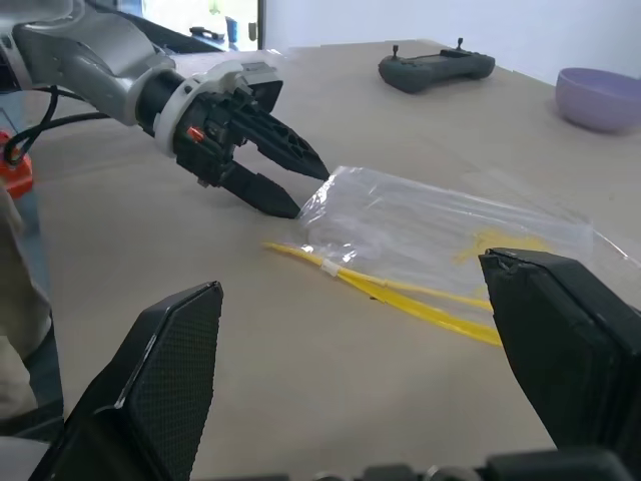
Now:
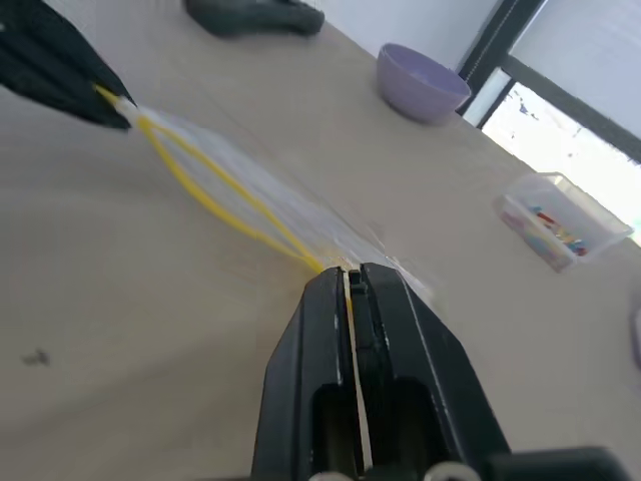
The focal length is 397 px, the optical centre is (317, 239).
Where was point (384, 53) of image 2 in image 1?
[562, 77]
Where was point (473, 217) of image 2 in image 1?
out of view
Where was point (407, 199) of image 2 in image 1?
[608, 199]
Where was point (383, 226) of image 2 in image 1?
[589, 221]
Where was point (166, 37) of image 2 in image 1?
[377, 102]
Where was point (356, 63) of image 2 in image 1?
[529, 93]
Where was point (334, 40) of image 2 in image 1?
[504, 77]
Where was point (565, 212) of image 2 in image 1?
out of view
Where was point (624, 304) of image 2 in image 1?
out of view
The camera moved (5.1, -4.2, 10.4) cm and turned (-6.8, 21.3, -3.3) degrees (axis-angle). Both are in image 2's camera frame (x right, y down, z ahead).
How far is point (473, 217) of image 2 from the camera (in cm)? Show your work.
Match in image 1: out of view, so can't triangulate
Depth by eye ~ 39.4 cm
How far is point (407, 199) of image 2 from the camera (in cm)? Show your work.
Match in image 1: (608, 199)
Lens distortion: small
Corrected for the turn = (608, 199) rotated by (6.8, -21.3, 3.3) degrees = (428, 172)
Disparity in y = 172 - 199 = -27 px
Pixels from centre = 172 - 239 = -67 px
Depth = (focal length * move down - pixels from centre * move ahead) / disparity = (397 * (-4.2) - (-67) * 10.4) / (-27) = (-1667.4 - (-696.8)) / (-27) = -970.6 / (-27) = 35.9 cm
